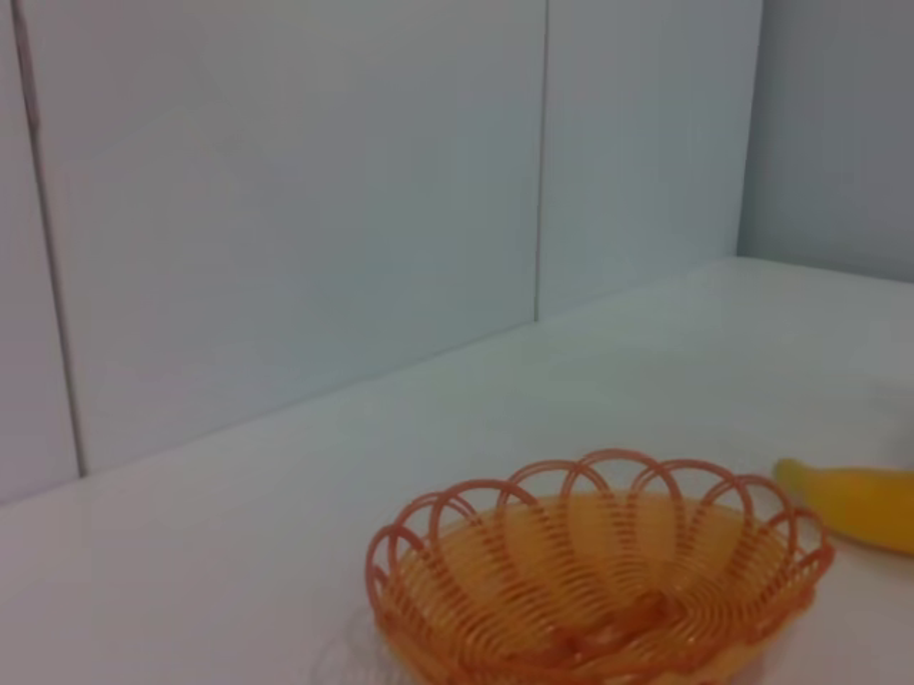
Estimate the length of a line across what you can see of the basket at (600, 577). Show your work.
Physical size ≈ 16.0 cm
Opposite edges: (364, 567), (829, 567)
Size in pixels = 829 - 364 = 465 px
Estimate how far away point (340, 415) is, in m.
0.546
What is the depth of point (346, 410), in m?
0.556
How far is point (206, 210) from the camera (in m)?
0.477
